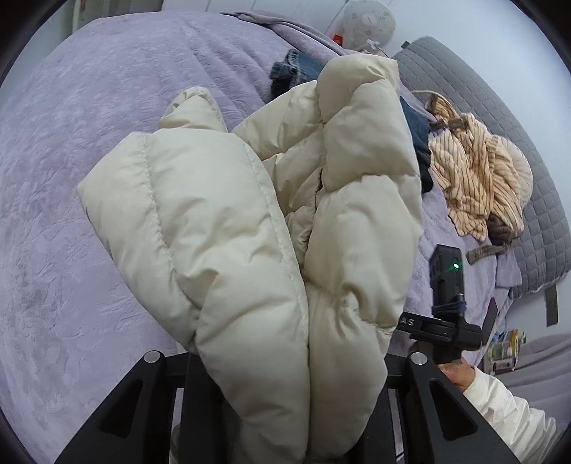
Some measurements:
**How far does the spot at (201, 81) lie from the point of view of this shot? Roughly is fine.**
It's about 0.31 m away.

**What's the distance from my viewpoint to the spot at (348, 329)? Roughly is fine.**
Roughly 0.06 m.

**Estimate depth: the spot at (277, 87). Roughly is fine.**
It's 0.34 m away.

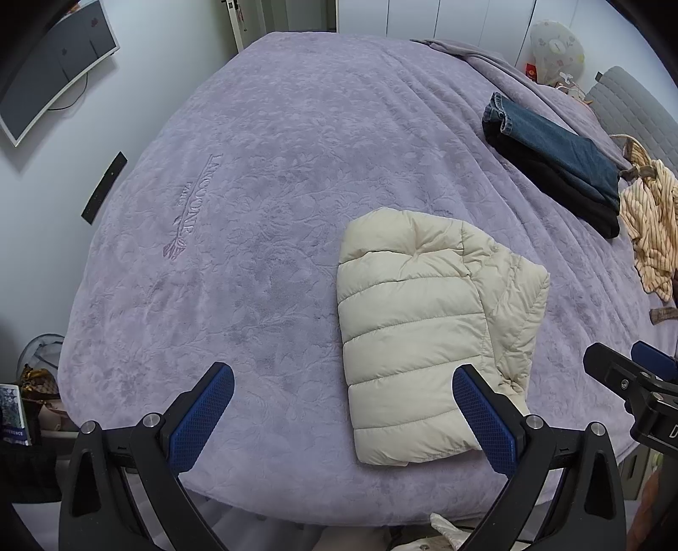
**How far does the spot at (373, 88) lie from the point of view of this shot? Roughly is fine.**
It's about 0.54 m away.

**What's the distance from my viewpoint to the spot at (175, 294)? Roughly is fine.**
Roughly 0.33 m.

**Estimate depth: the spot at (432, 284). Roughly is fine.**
It's 0.23 m away.

